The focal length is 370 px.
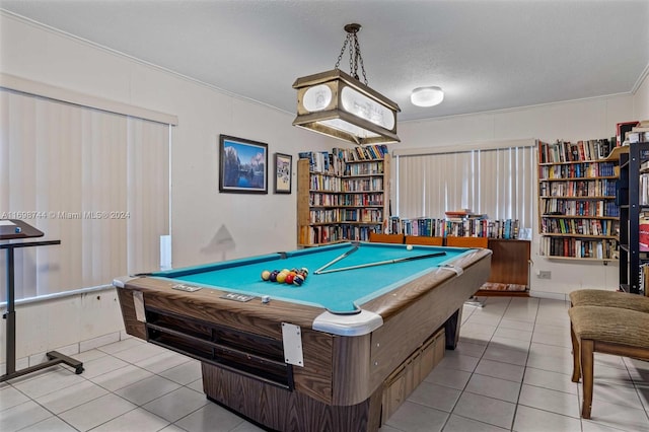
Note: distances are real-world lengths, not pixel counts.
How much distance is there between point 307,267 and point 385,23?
1.83 m

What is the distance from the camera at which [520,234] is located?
4.87m

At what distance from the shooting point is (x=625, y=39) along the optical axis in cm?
287

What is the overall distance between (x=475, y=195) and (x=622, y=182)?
1922mm

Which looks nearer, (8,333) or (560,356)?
(8,333)

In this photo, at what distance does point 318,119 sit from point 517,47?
6.37 feet

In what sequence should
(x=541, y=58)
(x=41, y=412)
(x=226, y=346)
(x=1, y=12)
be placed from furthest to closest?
(x=541, y=58) > (x=1, y=12) > (x=41, y=412) > (x=226, y=346)

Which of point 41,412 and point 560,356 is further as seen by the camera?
point 560,356

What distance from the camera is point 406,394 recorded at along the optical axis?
2193 mm

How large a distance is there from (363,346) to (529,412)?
1.53 metres

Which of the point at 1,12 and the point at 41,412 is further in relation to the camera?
the point at 1,12

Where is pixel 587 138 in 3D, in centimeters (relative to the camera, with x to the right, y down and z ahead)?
(325, -96, 454)

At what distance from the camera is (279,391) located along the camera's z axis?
1832 mm

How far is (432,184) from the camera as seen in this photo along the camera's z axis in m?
5.47

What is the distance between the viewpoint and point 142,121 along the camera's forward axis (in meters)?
3.36

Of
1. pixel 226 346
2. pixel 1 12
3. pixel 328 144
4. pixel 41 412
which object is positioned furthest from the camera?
pixel 328 144

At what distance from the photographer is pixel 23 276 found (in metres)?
2.66

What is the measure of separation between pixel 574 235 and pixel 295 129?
387 centimetres

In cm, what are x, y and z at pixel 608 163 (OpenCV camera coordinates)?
(332, -61, 429)

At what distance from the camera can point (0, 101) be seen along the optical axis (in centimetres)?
251

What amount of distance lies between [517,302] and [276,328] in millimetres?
4218

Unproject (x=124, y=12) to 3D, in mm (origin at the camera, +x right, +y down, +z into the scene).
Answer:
(-1384, -1405, 2539)

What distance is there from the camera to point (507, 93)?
4.27m
